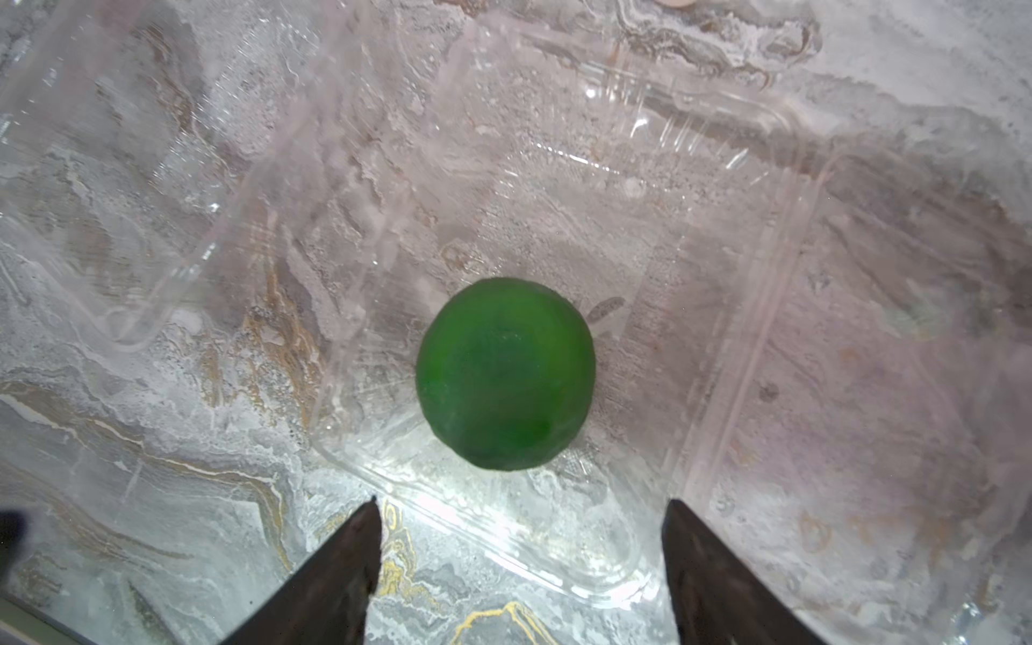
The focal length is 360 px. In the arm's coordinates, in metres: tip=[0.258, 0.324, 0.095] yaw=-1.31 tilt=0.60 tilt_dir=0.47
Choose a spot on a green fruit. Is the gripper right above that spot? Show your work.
Green fruit: pixel (507, 352)
Where the gripper would land: (541, 449)
Gap right in the picture ≈ -0.007 m
Gap up in the picture ≈ 0.042 m
Picture right, in the arm's axes = (cos(yaw), sin(yaw)) = (cos(-1.31), sin(-1.31)) = (0.258, -0.966)
Picture up, in the arm's axes = (-sin(yaw), cos(yaw)) = (0.966, 0.258)
Move = gap right × picture right + gap up × picture up = -0.007 × (0.258, -0.966) + 0.042 × (0.966, 0.258) = (0.039, 0.018) m
Goal = tip + move = (0.258, 0.324) + (0.039, 0.018) = (0.297, 0.342) m
Distance to move = √(0.039² + 0.018²) = 0.043 m
Lined up (within 0.02 m)? 0.043 ≥ 0.02, so no
